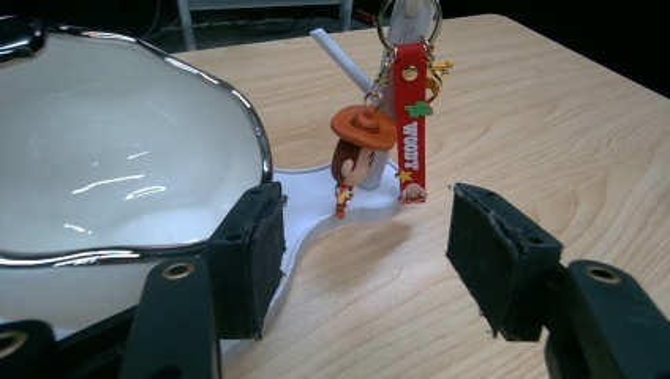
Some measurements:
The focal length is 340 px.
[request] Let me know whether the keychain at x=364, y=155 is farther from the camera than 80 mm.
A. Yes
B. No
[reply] A.
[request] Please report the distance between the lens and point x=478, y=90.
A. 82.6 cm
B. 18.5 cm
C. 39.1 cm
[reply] C.
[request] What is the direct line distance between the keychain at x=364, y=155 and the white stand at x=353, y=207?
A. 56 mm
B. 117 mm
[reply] A.
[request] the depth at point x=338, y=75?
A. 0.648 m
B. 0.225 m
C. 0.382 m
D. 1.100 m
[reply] C.
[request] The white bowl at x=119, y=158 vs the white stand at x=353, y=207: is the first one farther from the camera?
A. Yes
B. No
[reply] B.
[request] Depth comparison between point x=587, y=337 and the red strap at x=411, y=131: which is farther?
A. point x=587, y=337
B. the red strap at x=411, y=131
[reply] B.
